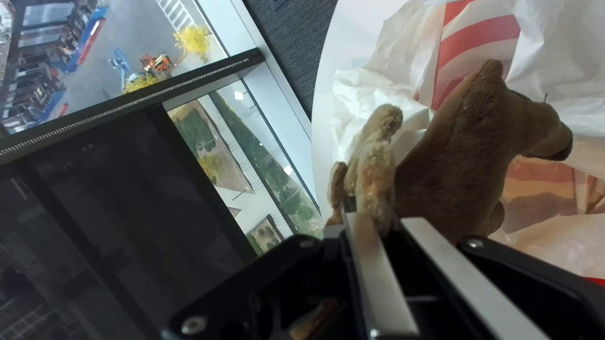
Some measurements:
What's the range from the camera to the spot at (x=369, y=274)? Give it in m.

0.094

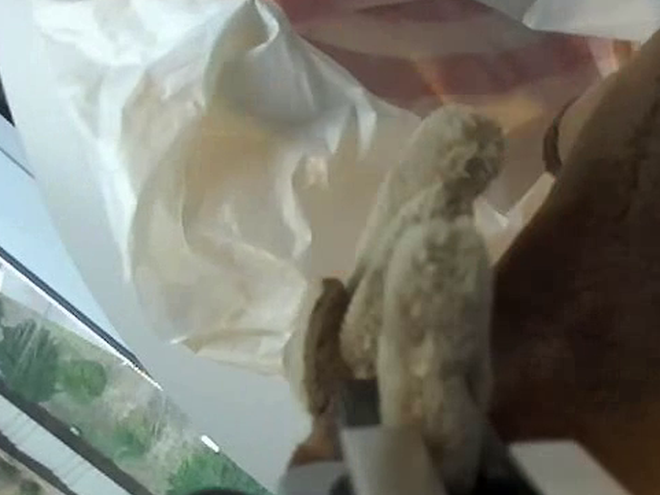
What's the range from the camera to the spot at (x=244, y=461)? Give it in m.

0.727

